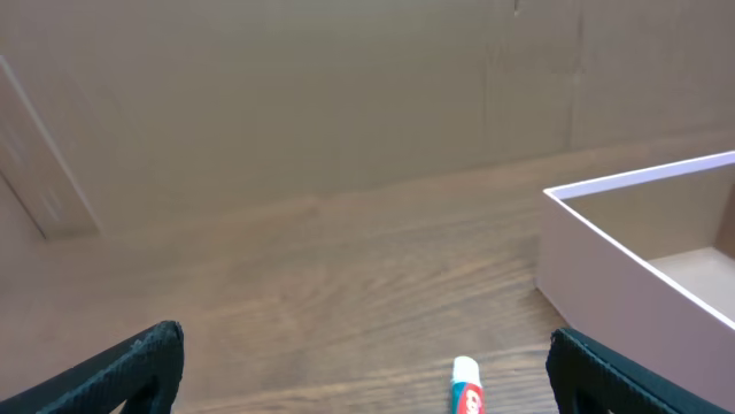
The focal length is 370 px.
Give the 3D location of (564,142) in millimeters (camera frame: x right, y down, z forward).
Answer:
(328, -111, 623)

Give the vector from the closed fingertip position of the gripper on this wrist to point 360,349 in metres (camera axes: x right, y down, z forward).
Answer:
(-0.007, 0.089, 0.230)

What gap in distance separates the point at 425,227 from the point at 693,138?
47.8 centimetres

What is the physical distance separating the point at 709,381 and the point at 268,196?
0.559 meters

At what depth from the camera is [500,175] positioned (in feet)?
1.923

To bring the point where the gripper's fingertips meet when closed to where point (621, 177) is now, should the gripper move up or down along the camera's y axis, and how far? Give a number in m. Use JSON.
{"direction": "up", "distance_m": 0.060}

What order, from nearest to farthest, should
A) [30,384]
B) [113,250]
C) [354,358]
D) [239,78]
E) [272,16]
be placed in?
[354,358]
[30,384]
[272,16]
[239,78]
[113,250]

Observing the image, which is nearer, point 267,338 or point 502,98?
point 267,338

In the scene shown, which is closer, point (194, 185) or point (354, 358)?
point (354, 358)

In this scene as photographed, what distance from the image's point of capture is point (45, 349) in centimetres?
38.9

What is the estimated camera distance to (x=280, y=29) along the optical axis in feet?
1.655

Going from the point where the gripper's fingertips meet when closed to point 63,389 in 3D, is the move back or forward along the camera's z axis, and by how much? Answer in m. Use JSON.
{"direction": "back", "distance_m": 0.035}

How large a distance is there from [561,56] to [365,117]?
1.009 feet

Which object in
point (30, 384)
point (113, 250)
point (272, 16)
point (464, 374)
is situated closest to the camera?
point (464, 374)

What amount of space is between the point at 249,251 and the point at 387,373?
278mm

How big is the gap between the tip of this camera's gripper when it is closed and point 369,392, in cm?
21.8

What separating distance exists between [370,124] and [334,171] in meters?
0.096

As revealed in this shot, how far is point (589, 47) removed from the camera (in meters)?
0.555

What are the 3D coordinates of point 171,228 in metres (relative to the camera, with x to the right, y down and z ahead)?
(-0.321, 0.033, 0.604)

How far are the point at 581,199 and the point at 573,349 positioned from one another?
0.272 m

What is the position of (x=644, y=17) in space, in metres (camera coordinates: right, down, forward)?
(0.405, -0.279, 0.542)

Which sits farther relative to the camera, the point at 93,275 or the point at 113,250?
the point at 113,250

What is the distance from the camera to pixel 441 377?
0.944 feet

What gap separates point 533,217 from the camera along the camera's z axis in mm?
465

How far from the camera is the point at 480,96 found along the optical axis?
573 mm

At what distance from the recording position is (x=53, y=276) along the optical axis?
1.724ft

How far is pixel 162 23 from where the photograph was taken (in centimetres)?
48.8
